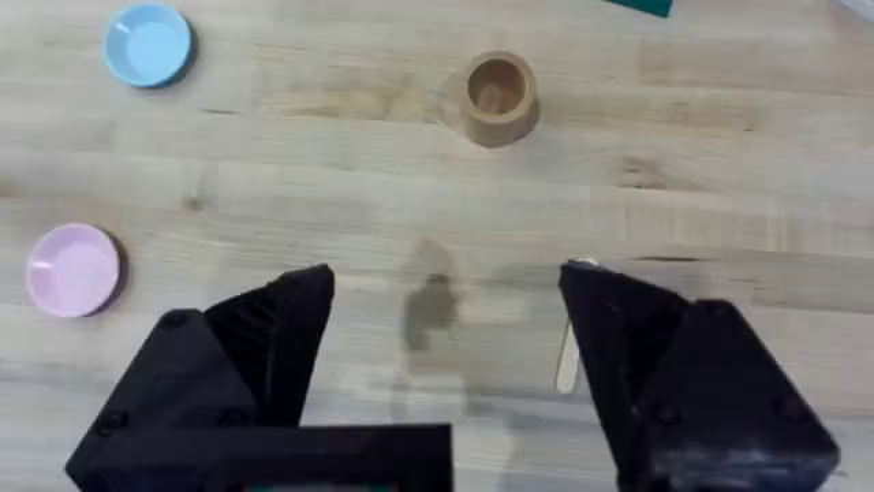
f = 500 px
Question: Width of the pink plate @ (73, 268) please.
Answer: I'd estimate 3.2 in.

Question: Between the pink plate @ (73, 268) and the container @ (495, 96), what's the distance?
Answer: Around 15.2 in, point to point.

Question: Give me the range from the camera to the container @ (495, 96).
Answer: Roughly 16.6 in.

